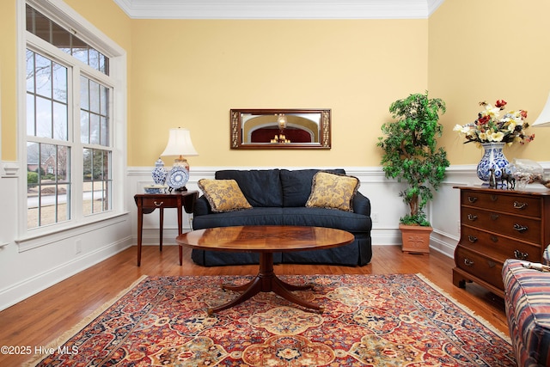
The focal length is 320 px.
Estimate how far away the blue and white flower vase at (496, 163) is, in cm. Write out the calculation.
Edge pixels: (487, 142), (487, 183)
Actual size ≈ 30.0 cm
Size in the image = 183 - 142 = 41 px
Depth = focal length · actual size / size in the image = 320 · 30.0 / 41 = 234.1 cm
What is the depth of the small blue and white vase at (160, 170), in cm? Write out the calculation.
Edge pixels: (161, 158), (155, 184)
Actual size ≈ 27.9 cm
Size in the image = √((161 - 155)² + (184 - 158)²) = 27 px
Depth = focal length · actual size / size in the image = 320 · 27.9 / 27 = 330.7 cm
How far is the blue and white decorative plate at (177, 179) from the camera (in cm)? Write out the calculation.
Edge pixels: (177, 165), (177, 189)
Actual size ≈ 25.8 cm
Size in the image = 189 - 165 = 24 px
Depth = focal length · actual size / size in the image = 320 · 25.8 / 24 = 344.0 cm
